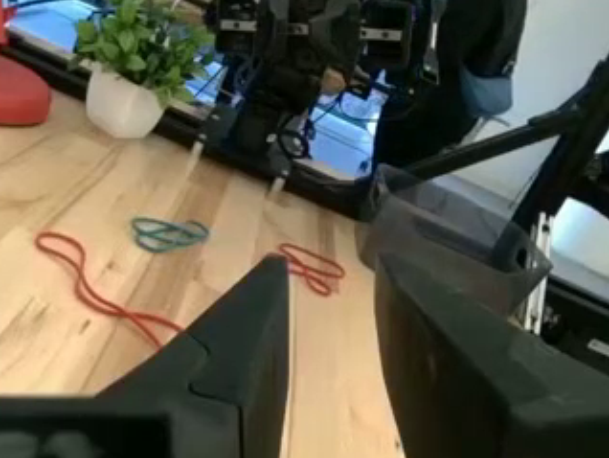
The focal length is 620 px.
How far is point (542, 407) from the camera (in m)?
0.057
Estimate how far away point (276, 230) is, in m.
0.642
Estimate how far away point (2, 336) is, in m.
0.346
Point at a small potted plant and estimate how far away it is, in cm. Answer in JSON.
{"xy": [138, 46], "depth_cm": 63.4}
